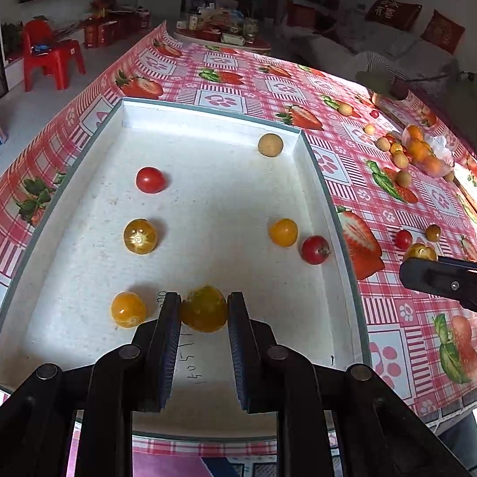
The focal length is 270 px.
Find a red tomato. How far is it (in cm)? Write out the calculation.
Pixel: (151, 180)
Endpoints: (142, 168), (158, 192)
Span in the image = sqrt((158 - 142)^2 + (192 - 168)^2) = 29 px
Real span ≈ 2.4 cm
Depth = focal length * real span / span in the image = 270 * 2.4 / 29 = 22.3 cm
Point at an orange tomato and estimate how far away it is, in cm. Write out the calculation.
Pixel: (284, 232)
Endpoints: (283, 218), (283, 246)
Span in the image = 246 - 218 = 28 px
Real span ≈ 2.2 cm
Depth = focal length * real span / span in the image = 270 * 2.2 / 28 = 21.2 cm
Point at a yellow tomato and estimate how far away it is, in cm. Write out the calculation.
Pixel: (140, 236)
Endpoints: (140, 219), (140, 254)
Span in the image = 254 - 219 = 35 px
Real span ≈ 2.4 cm
Depth = focal length * real span / span in the image = 270 * 2.4 / 35 = 18.5 cm
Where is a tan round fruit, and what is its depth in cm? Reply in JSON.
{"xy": [270, 145], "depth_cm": 27.8}
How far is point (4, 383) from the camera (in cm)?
10.2
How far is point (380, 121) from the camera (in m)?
0.483
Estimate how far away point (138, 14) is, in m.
2.762
